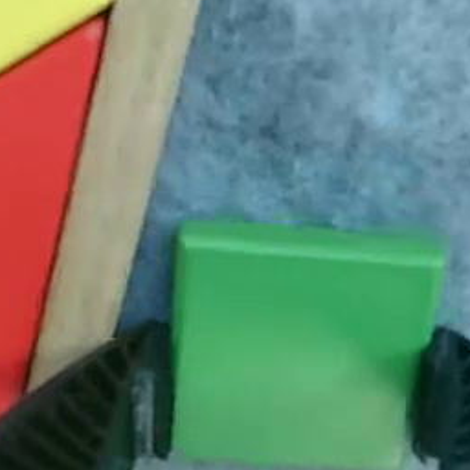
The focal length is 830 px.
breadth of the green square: 32 millimetres
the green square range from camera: 109 millimetres
